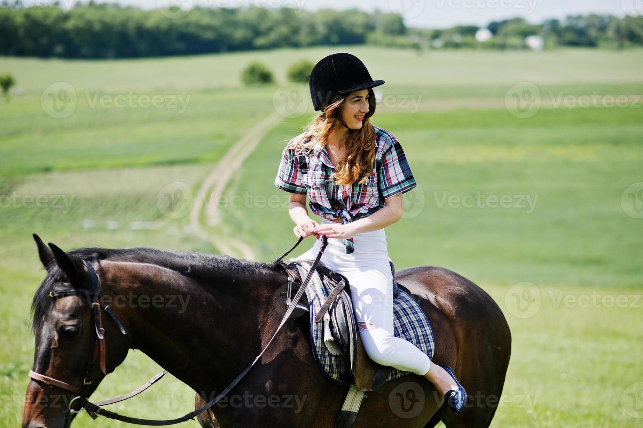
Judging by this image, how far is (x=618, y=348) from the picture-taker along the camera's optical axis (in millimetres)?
11828

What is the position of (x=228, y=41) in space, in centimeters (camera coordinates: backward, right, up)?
(-7638, -1249, 2314)

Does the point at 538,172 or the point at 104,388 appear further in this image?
the point at 538,172

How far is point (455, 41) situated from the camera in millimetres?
78438

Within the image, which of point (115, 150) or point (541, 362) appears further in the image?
point (115, 150)

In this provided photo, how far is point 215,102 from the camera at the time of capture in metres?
54.1

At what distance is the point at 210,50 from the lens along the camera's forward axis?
74625mm

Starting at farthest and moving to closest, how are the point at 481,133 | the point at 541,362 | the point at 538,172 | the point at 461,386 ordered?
the point at 481,133 > the point at 538,172 > the point at 541,362 > the point at 461,386

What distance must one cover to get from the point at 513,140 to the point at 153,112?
30907 mm

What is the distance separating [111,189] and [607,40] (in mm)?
63869

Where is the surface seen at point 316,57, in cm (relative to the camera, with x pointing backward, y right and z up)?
(-7019, -65, 1932)

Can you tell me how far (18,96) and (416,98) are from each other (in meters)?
33.0

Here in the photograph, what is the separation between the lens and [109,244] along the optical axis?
22.2 m

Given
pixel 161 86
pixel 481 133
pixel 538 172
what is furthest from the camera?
pixel 161 86

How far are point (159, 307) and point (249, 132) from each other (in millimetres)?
43950

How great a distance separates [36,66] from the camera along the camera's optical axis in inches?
2125

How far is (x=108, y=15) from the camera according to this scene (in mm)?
64188

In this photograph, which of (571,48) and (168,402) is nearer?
(168,402)

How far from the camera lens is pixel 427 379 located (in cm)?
438

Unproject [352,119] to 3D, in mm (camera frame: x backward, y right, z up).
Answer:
(-4047, 224, 676)

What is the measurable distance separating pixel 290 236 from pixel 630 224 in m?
19.6

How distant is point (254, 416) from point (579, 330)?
1224 centimetres

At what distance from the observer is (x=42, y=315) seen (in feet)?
10.2
